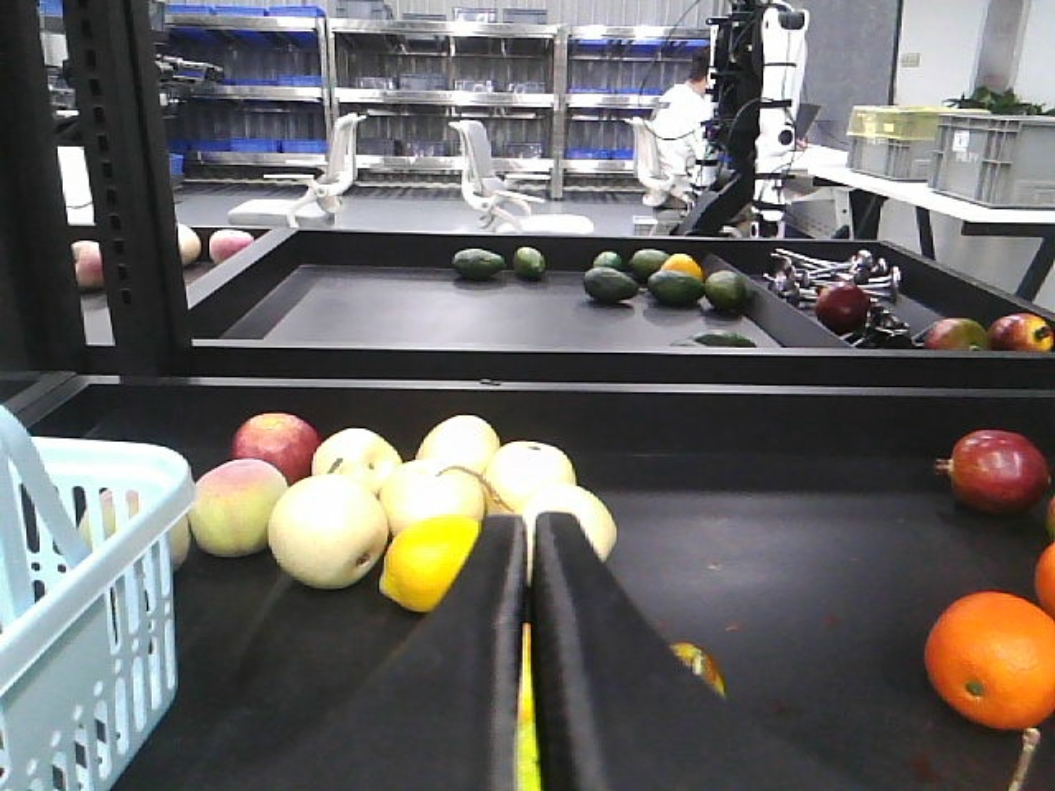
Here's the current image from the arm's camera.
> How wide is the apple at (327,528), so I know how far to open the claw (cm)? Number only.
8.3
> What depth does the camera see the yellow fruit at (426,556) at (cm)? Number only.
56.2
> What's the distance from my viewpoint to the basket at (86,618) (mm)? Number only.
384
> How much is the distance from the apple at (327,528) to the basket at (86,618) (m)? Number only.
0.209
